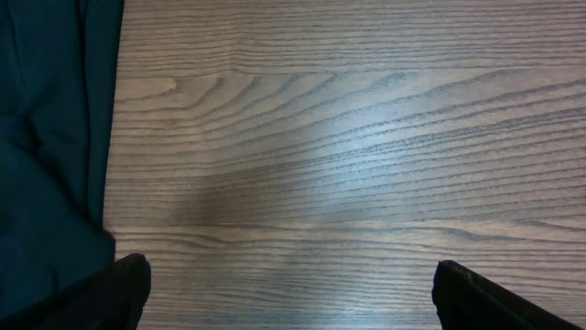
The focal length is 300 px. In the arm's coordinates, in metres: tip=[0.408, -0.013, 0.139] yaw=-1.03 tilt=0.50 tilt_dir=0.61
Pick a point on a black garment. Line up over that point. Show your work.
Black garment: pixel (58, 32)
Spot straight below the gripper: (299, 215)
Offset right in the picture ≈ -0.193 m
Offset up in the picture ≈ 0.145 m
Picture right, in the arm's axes = (cos(yaw), sin(yaw)) = (cos(-1.03), sin(-1.03)) = (0.515, -0.857)
Picture up, in the arm's axes = (-sin(yaw), cos(yaw)) = (0.857, 0.515)
Move = offset right * picture right + offset up * picture up = -0.193 * (0.515, -0.857) + 0.145 * (0.857, 0.515) = (0.025, 0.240) m
Goal = tip + move = (0.408, -0.013) + (0.025, 0.240) = (0.433, 0.227) m
Distance to move = sqrt(0.025^2 + 0.240^2) = 0.241 m
Lined up to begin with (within 0.02 m)? 0.241 >= 0.02, so no
